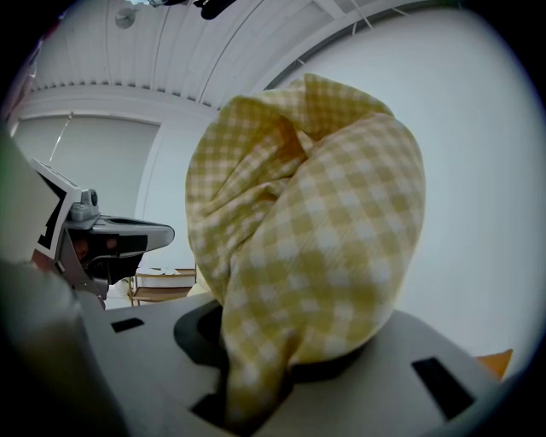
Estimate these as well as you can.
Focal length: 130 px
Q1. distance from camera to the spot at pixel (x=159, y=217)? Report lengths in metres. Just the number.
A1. 1.050

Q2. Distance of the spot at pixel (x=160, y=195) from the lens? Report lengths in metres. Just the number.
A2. 1.064

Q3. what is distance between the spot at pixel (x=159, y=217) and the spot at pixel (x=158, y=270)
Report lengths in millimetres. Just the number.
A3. 524

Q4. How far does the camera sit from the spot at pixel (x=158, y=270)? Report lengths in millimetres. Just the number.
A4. 896

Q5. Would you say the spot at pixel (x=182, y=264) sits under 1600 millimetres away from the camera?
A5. Yep.

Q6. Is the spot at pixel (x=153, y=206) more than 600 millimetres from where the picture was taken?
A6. Yep.

